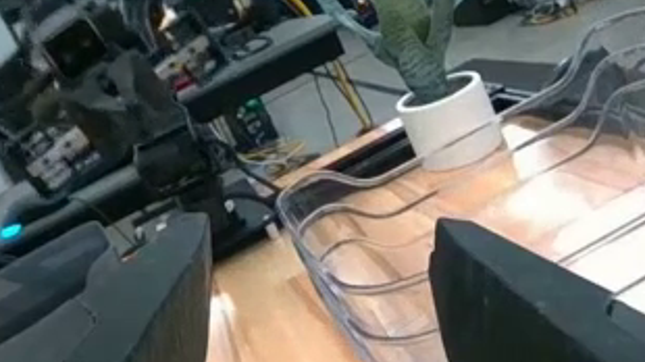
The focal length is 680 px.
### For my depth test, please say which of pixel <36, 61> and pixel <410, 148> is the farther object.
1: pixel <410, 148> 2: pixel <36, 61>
1: pixel <410, 148>

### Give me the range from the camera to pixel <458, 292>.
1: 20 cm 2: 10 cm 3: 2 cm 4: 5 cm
2: 10 cm

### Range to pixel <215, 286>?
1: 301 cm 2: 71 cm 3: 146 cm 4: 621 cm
2: 71 cm

